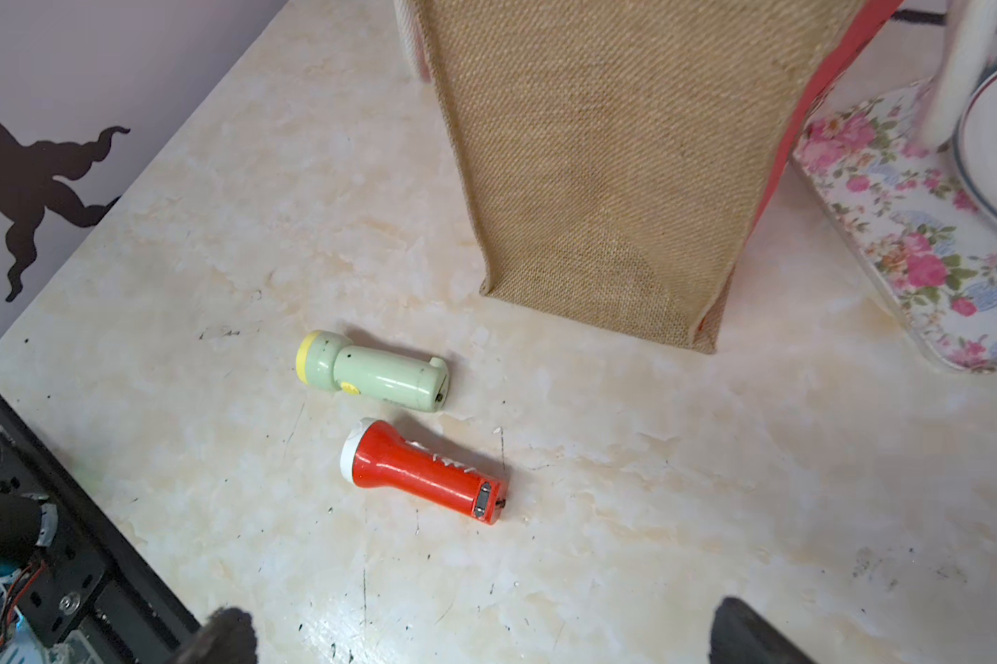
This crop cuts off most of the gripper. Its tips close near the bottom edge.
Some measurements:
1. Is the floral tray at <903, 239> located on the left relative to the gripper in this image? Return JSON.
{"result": false}
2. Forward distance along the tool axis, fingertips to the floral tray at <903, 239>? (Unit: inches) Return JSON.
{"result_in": 11.1}
